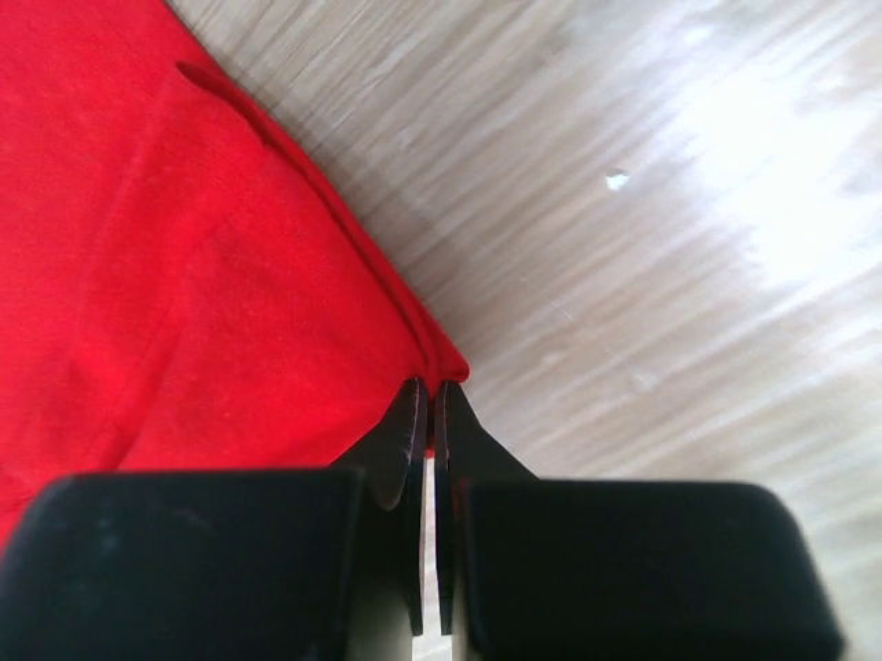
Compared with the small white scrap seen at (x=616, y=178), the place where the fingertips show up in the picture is lower.
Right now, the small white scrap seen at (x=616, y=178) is 2.9 in from the gripper tips.
